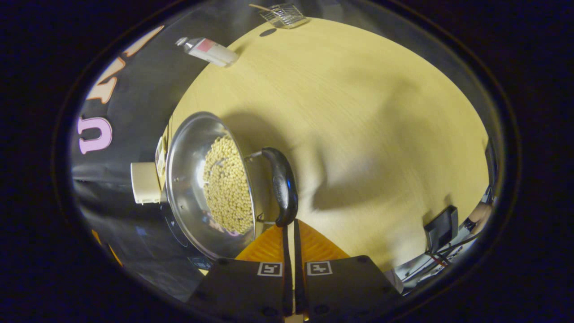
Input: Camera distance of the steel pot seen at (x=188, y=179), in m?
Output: 0.264 m.
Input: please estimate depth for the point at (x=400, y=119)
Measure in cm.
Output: 13.1 cm.
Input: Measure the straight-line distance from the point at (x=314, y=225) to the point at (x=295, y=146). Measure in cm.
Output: 12.8 cm.
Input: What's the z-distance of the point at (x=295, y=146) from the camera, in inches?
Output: 7.7 in.
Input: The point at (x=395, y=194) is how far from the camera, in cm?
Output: 13.6 cm.
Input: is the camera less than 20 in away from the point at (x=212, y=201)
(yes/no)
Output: Yes.
